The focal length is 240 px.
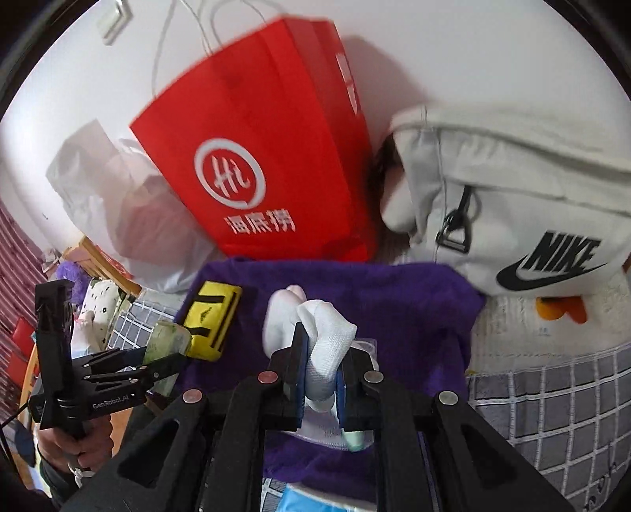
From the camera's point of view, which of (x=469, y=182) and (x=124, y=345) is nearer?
(x=469, y=182)

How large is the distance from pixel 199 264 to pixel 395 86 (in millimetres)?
368

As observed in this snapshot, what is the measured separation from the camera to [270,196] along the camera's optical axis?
8.90 inches

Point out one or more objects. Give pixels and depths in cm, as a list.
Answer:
- white glove (327,347): 9.3 cm
- pale grey Nike bag (513,189): 13.5 cm

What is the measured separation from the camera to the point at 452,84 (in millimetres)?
180

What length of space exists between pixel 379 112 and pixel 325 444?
1.112 ft

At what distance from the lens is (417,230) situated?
22.5 centimetres

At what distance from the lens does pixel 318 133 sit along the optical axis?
0.165m

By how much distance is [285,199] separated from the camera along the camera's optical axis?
224 millimetres

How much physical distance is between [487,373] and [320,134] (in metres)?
0.248

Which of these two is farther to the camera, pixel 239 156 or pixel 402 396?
pixel 239 156

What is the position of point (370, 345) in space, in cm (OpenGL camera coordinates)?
(4.6, -7.1, -21.2)

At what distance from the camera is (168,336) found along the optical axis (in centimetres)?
19.6

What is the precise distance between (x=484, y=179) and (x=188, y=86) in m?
0.257

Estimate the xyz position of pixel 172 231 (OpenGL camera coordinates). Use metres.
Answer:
(-0.219, 0.054, -0.312)

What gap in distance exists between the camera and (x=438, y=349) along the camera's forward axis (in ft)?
0.589

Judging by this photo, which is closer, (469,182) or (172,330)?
(469,182)

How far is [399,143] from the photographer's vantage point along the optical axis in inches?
6.97
